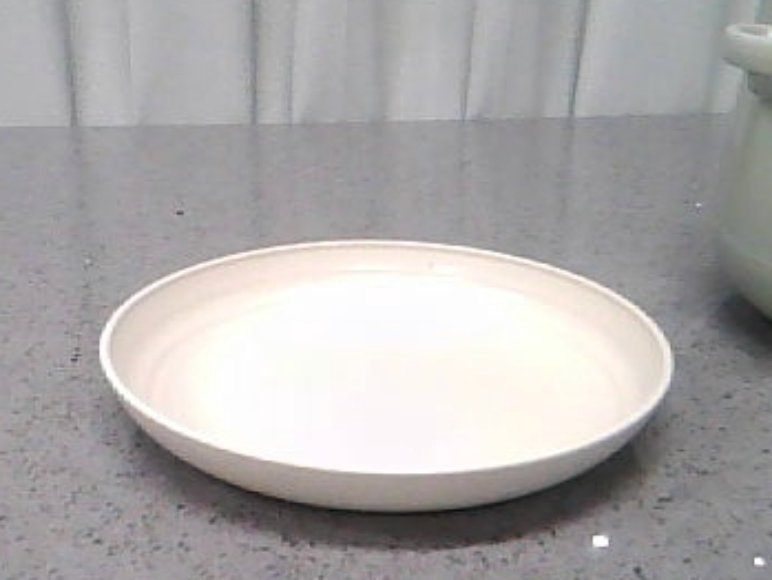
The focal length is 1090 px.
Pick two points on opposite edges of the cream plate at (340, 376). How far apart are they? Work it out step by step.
Real span ≈ 18.3 cm
Endpoints: (107, 376), (671, 376)
Span in pixels = 671 - 107 = 564 px
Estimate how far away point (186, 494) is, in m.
0.341
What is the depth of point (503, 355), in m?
0.415
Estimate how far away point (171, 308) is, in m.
0.424
